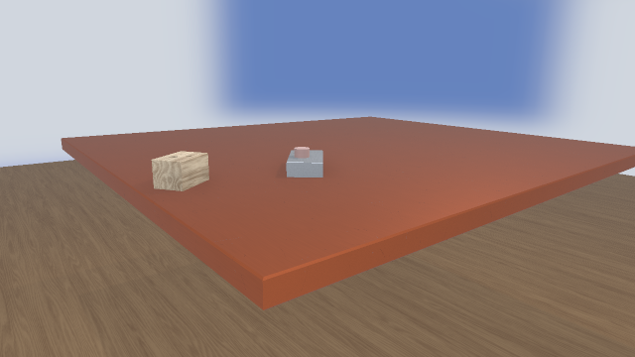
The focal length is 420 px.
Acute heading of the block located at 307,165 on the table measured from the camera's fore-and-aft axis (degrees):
0
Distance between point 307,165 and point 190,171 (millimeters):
177
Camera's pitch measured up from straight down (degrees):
76
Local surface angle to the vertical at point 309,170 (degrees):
0
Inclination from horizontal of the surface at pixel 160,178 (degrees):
90
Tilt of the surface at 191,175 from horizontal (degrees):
90
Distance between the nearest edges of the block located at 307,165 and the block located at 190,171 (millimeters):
119
